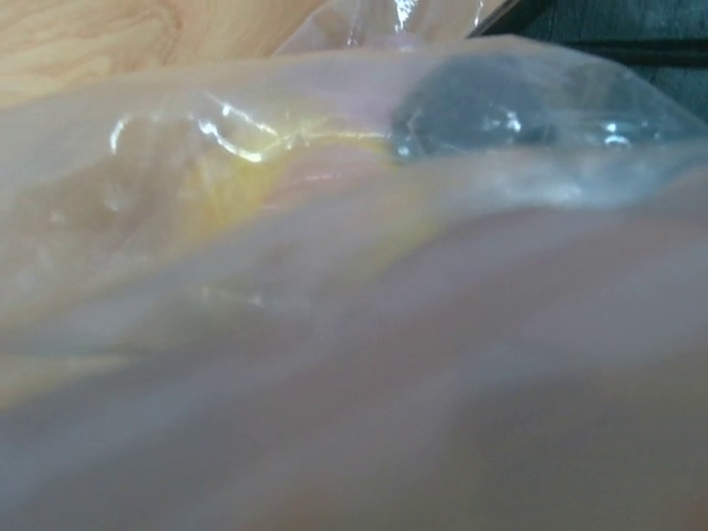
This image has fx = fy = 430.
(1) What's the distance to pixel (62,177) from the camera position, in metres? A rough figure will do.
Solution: I'd say 0.13 metres.
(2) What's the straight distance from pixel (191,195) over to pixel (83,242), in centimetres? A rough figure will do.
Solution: It comes to 4 centimetres.
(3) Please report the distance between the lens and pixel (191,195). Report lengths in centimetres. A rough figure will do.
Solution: That's 14 centimetres.
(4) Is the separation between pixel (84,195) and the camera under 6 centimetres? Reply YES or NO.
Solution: NO
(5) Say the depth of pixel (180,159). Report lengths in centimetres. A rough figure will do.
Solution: The depth is 14 centimetres.
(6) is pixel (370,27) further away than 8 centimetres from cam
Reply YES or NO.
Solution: YES
